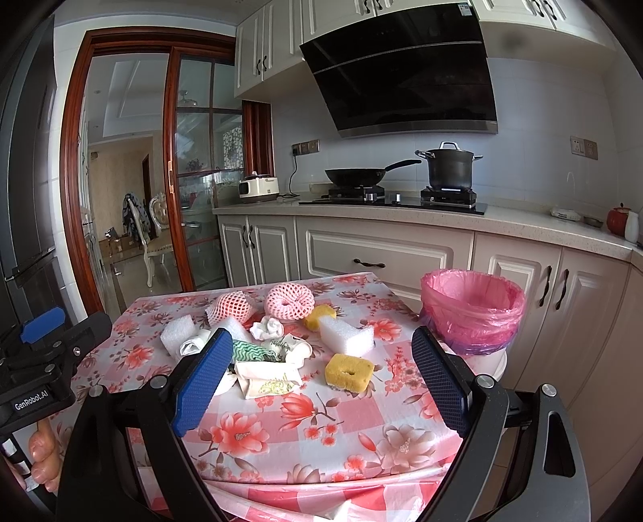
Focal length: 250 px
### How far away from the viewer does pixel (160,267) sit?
Approximately 291.3 cm.

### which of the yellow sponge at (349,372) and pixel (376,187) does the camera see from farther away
Pixel (376,187).

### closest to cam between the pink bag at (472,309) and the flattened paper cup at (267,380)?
The flattened paper cup.

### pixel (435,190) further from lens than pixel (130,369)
Yes.

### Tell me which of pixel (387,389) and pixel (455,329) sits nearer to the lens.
Pixel (387,389).

